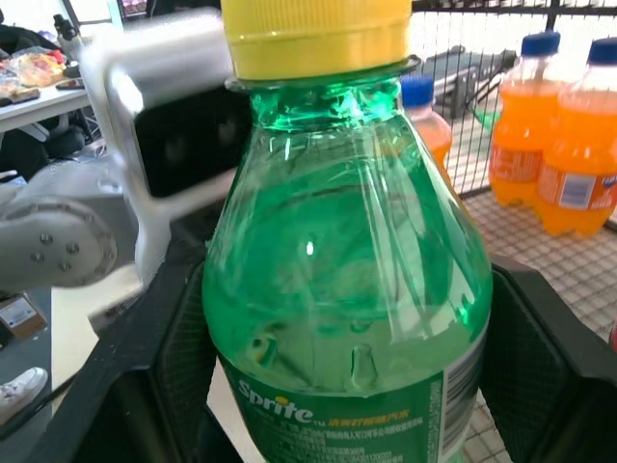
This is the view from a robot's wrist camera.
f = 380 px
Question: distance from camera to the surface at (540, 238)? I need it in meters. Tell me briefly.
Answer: Looks like 0.345 meters.

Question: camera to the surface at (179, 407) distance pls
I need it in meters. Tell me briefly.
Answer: The surface at (179, 407) sits about 0.064 meters away.

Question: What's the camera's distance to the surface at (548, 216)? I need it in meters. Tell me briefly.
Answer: Depth: 0.345 meters.

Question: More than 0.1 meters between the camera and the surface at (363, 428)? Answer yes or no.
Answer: no

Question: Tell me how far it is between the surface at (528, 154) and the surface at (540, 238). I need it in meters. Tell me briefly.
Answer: ~0.080 meters

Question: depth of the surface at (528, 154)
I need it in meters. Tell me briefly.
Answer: The depth is 0.355 meters.

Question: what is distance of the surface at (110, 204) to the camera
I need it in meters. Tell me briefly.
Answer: Somewhere near 0.185 meters.

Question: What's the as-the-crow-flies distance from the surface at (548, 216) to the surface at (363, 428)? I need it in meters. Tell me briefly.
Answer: Looks like 0.358 meters.

